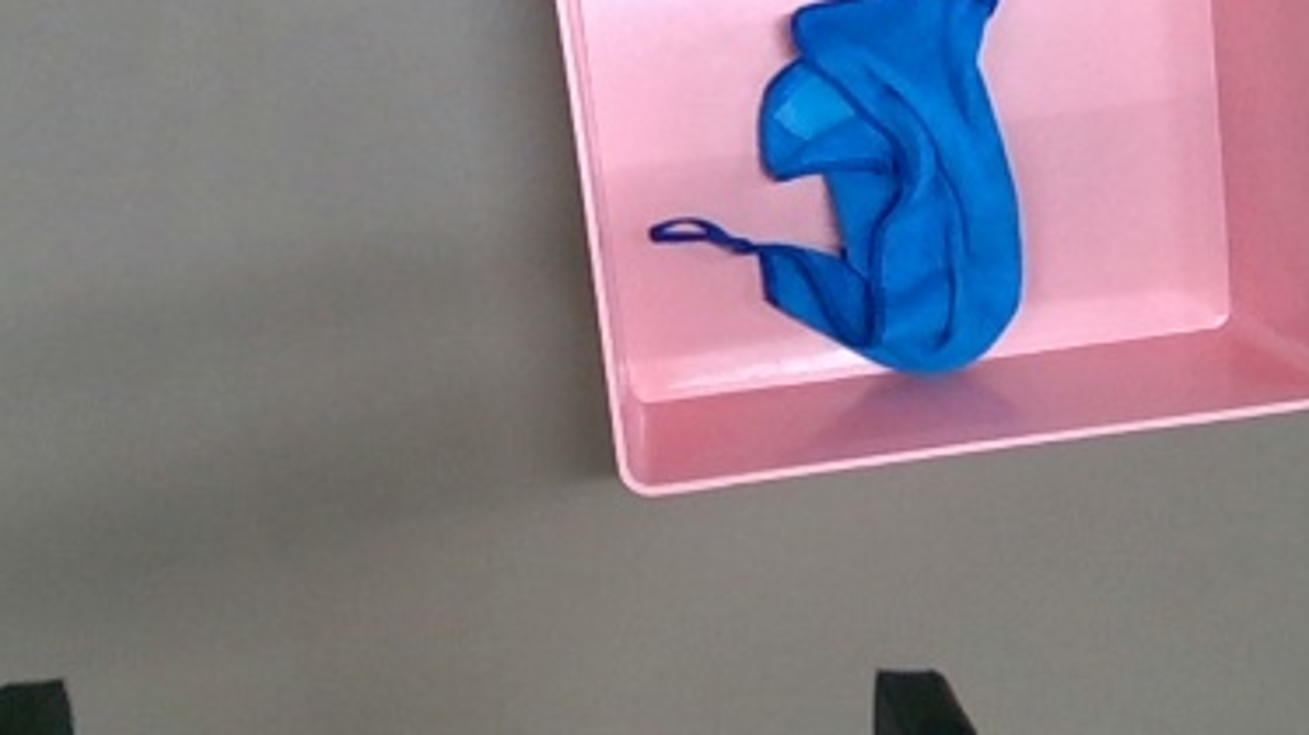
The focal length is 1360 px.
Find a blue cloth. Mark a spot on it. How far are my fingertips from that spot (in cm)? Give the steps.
Where the fingertips would meet: pixel (476, 701), depth ≈ 16.4 cm
Blue cloth: pixel (880, 106), depth ≈ 62.8 cm
Forward = object depth − fingertip depth = 62.8 − 16.4 = 46.4 cm
Right of the fingertips ≈ 15.7 cm
Down from the fingertips ≈ -10.7 cm
Straight-line distance = √(forward² + right² + down²) = √(46.4² + 15.7² + (-10.7)²) = 50.1 cm
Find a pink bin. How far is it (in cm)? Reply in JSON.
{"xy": [1167, 47], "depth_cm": 64.3}
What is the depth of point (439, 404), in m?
0.672
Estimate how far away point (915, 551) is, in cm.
68.3
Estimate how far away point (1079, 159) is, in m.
0.652
